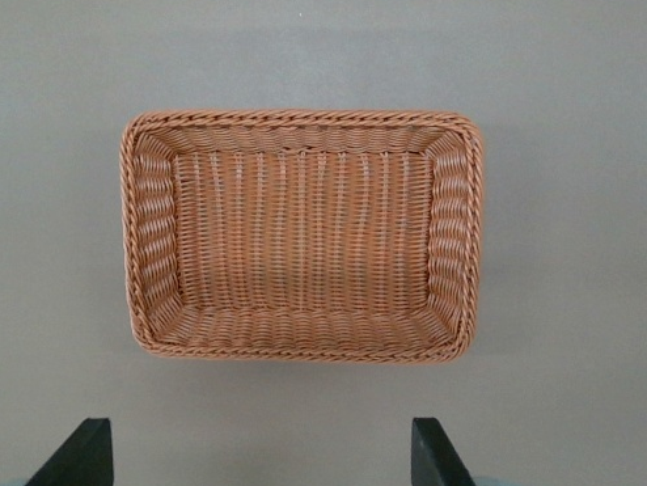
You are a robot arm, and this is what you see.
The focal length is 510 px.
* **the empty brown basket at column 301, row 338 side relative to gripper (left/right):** right
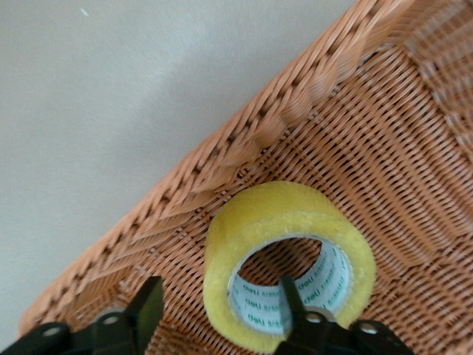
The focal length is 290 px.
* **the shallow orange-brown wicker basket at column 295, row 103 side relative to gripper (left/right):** right
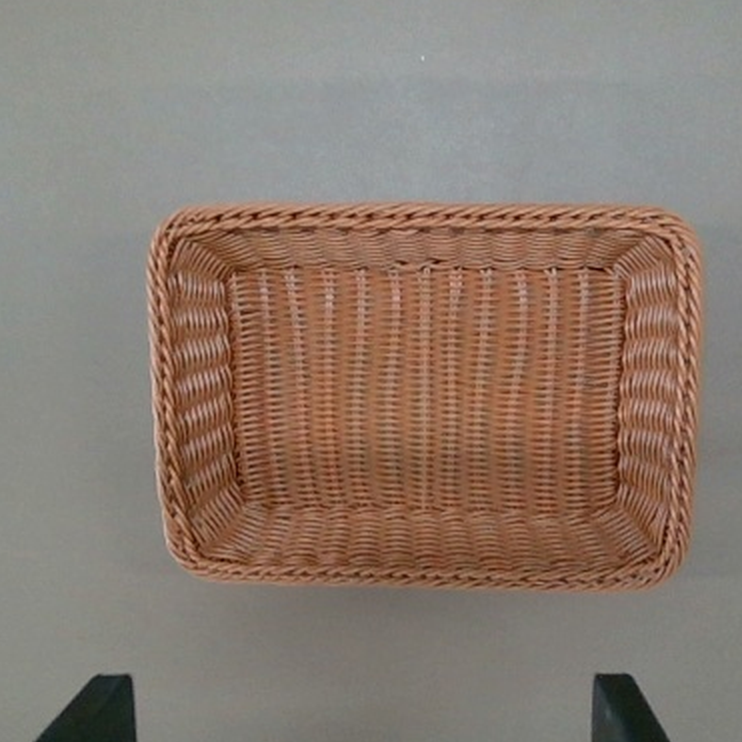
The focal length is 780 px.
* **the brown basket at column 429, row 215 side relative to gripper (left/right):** right
